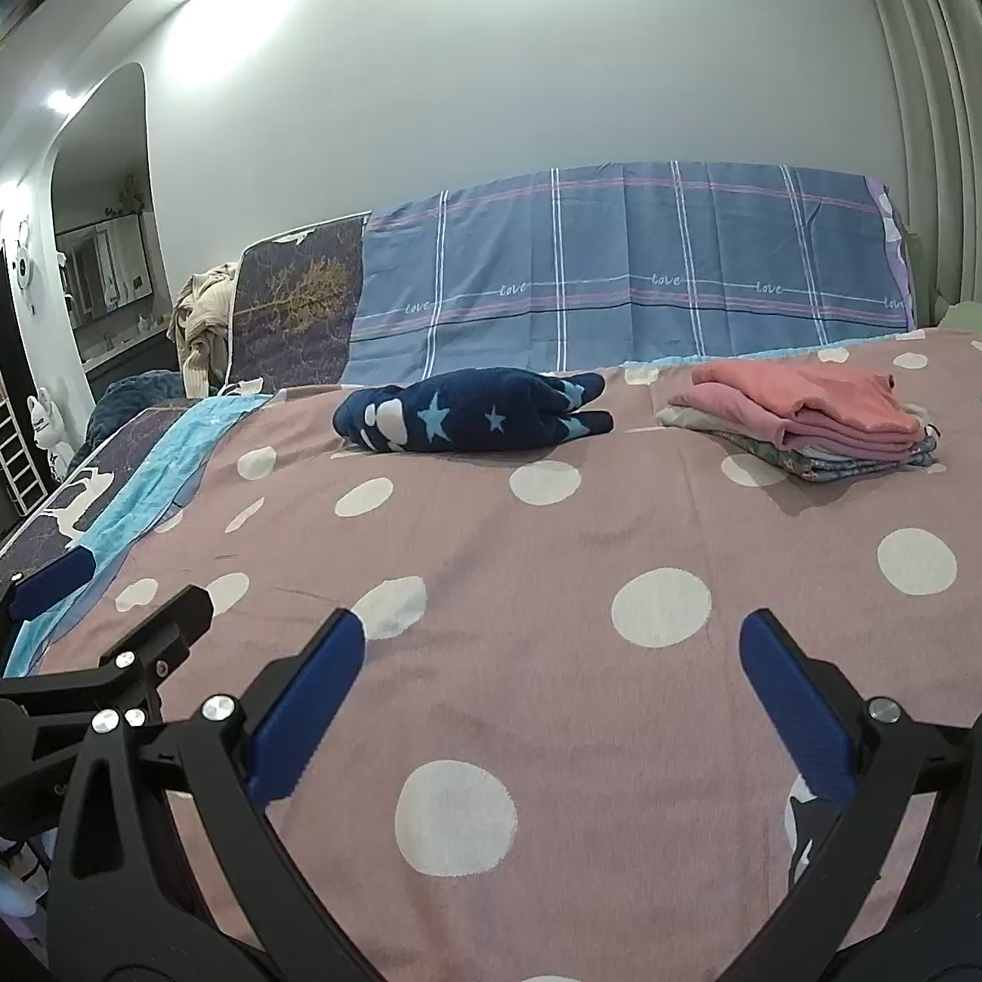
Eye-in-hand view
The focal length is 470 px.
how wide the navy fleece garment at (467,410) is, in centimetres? The navy fleece garment at (467,410): about 9.3 cm.
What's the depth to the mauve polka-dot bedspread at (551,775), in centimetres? Looks like 20.4 cm.
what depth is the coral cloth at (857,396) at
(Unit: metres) It's about 0.392 m away.
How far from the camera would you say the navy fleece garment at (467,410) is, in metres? Depth: 0.491 m.
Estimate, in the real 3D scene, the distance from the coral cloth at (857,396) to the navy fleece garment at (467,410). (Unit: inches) My estimate is 16.3 in.
